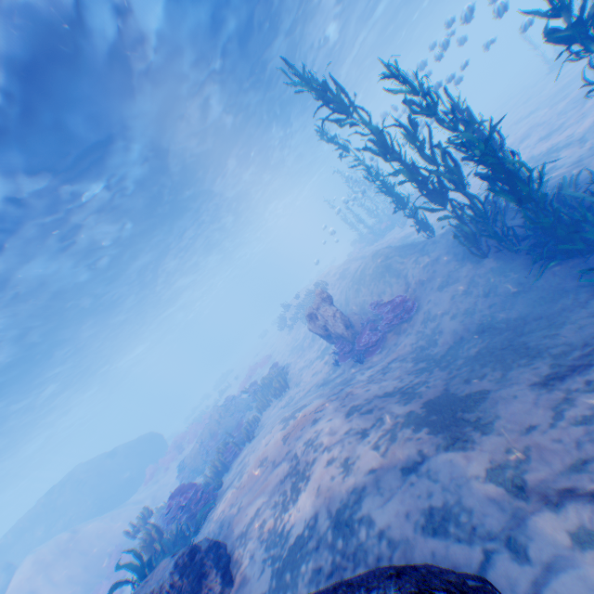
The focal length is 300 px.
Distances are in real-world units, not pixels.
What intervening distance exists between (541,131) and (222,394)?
33.3m

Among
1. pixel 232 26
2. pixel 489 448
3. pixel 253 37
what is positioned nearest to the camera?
pixel 489 448

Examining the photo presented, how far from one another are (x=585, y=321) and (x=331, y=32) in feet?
71.7

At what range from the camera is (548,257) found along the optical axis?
7.09m

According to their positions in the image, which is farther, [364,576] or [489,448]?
[489,448]

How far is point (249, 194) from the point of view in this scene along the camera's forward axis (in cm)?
3044

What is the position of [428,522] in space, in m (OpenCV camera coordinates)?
(1.51, 2.60, 3.42)

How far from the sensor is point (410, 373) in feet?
23.9

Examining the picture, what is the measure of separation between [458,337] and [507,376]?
306cm

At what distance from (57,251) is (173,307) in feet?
97.3

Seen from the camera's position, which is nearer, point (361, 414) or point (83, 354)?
point (361, 414)

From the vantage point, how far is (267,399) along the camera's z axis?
17.4 metres

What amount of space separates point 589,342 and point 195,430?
25.7 metres

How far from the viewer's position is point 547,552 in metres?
2.66

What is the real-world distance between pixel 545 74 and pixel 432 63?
55266mm

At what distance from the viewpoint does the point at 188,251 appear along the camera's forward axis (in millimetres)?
28859

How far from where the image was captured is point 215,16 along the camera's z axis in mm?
10758

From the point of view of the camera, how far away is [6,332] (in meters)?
15.1

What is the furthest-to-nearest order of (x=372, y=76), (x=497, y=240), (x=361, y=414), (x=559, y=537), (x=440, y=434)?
(x=372, y=76), (x=497, y=240), (x=361, y=414), (x=440, y=434), (x=559, y=537)

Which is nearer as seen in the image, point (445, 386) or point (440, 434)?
point (440, 434)

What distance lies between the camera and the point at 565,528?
270 cm

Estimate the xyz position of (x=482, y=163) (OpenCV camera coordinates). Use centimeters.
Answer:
(438, -315, 702)

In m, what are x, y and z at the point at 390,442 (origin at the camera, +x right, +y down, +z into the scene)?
(1.51, 2.36, 4.82)
